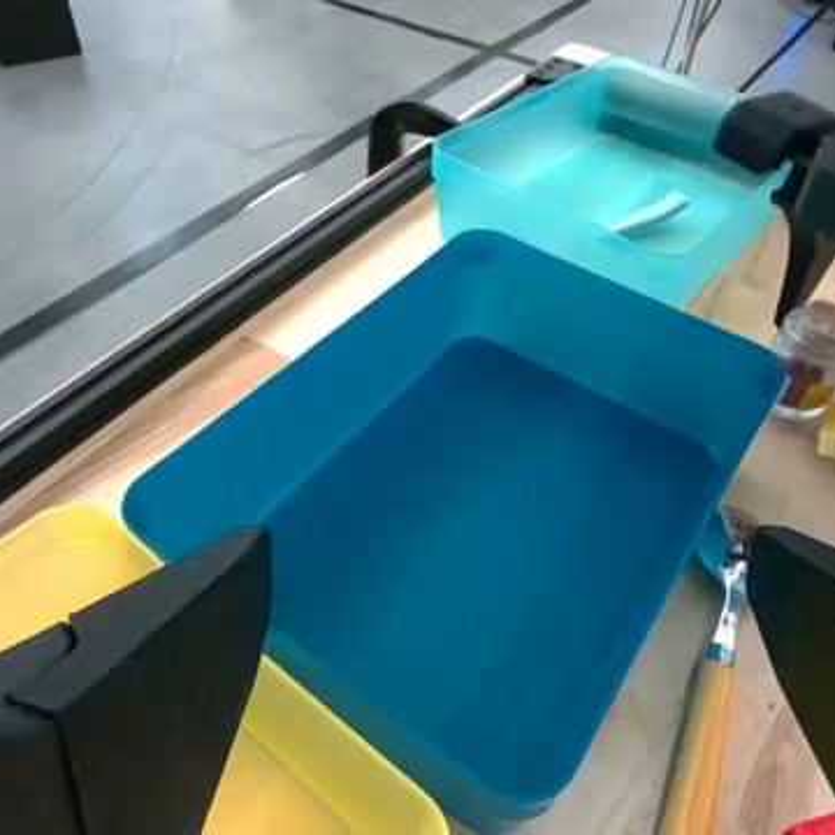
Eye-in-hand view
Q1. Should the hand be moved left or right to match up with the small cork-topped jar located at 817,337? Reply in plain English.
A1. Right, I think.

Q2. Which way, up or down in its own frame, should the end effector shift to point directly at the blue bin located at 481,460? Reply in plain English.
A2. Move down.

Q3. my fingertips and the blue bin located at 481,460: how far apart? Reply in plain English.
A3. Around 0.281 m, I'd say.

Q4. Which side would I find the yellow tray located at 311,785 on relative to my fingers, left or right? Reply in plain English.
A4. Left, no doubt.

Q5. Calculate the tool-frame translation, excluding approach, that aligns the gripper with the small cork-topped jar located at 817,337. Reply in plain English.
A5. You'd move 0.180 m right and 0.034 m down.

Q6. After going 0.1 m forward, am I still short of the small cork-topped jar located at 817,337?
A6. yes

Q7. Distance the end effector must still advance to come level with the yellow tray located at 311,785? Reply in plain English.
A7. 0.111 m forward.

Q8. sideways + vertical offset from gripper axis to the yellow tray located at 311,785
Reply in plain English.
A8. Move 0.060 m left and 0.157 m down.

